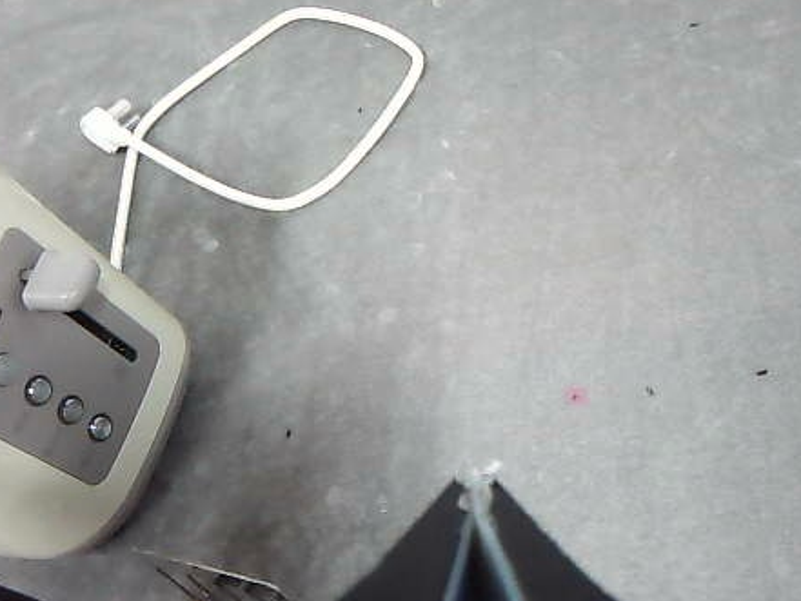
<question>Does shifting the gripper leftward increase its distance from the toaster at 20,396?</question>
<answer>no</answer>
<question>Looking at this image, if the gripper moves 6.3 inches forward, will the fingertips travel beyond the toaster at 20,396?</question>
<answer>no</answer>
